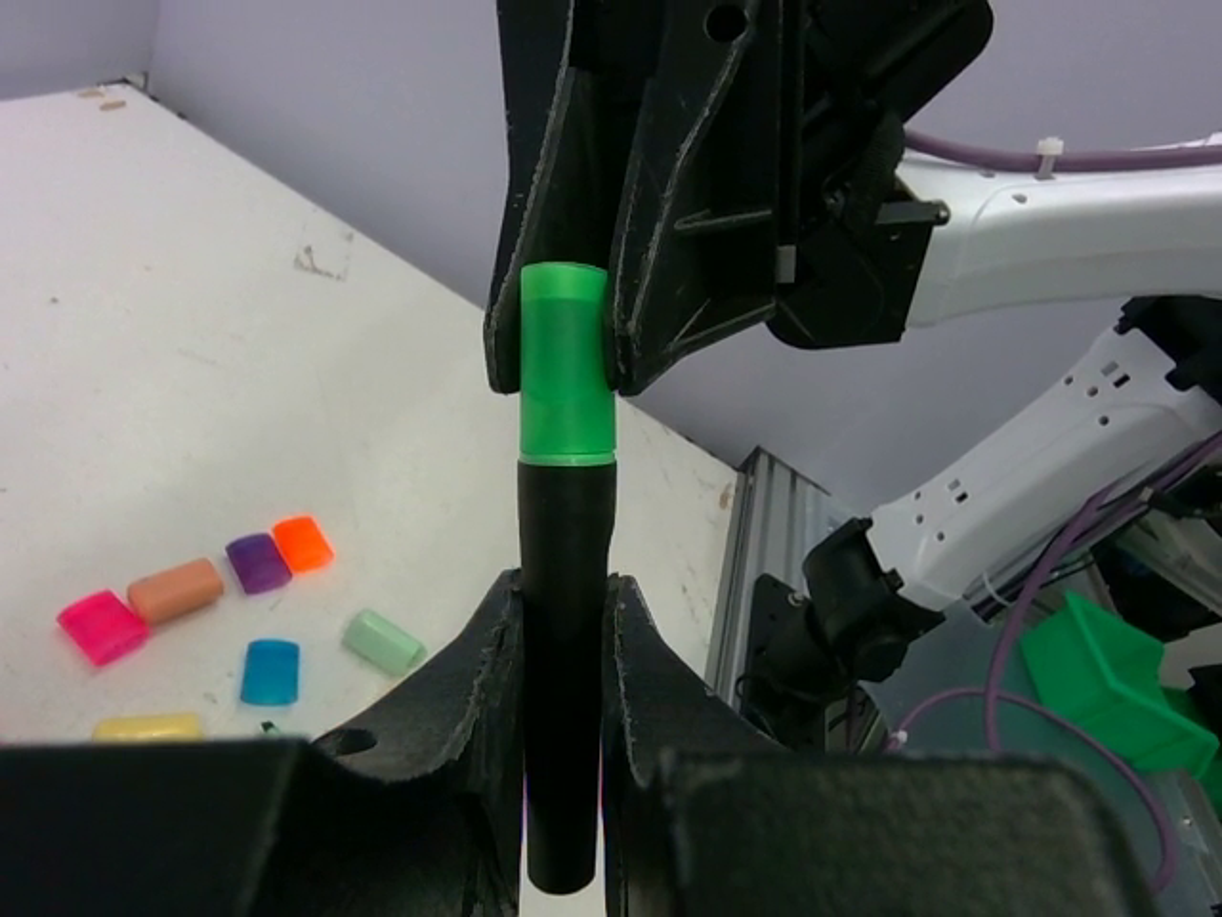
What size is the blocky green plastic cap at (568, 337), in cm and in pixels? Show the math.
Actual size ≈ 3.1 cm
Edge pixels: (568, 264), (568, 465)
Size in pixels = 465 − 264 = 201 px
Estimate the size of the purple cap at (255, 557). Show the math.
Actual size ≈ 3.3 cm
Edge pixels: (245, 537), (271, 589)
Size in pixels = √((271 − 245)² + (589 − 537)²) = 58 px
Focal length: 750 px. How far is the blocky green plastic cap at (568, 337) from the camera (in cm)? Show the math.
Depth = focal length × actual size / size in pixels = 750 × 3.1 / 201 = 11.6 cm
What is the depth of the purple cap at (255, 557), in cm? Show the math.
Depth = focal length × actual size / size in pixels = 750 × 3.3 / 58 = 42.7 cm
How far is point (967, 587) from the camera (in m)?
0.460
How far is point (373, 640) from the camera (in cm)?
41.6
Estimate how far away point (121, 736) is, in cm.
33.2
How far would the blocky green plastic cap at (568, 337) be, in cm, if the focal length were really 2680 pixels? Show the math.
Depth = focal length × actual size / size in pixels = 2680 × 3.1 / 201 = 41.3 cm
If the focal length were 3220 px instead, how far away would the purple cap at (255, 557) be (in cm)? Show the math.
Depth = focal length × actual size / size in pixels = 3220 × 3.3 / 58 = 183.2 cm
